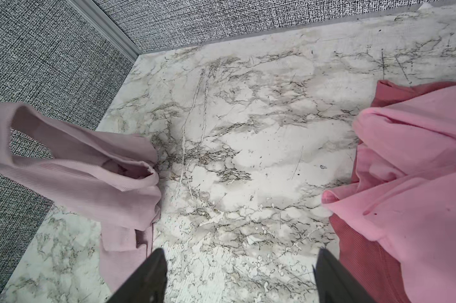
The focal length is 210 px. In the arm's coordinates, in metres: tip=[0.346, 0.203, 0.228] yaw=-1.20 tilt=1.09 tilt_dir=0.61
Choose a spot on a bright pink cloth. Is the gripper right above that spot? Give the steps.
Bright pink cloth: at (452, 198)
Spot straight below the gripper: (315, 276)
Error right in the picture ≈ 0.121 m
Error up in the picture ≈ 0.040 m
Picture right, in the arm's axes = (cos(yaw), sin(yaw)) = (cos(-1.20), sin(-1.20)) = (0.362, -0.932)
Picture up, in the arm's axes = (-sin(yaw), cos(yaw)) = (0.932, 0.362)
Move = error right × picture right + error up × picture up = 0.121 × (0.362, -0.932) + 0.040 × (0.932, 0.362) = (0.081, -0.098) m
Goal = tip + move = (0.346, 0.203) + (0.081, -0.098) = (0.427, 0.105) m
Distance to move = √(0.081² + (-0.098)²) = 0.127 m
Lined up (within 0.02 m)? 0.127 ≥ 0.02, so no
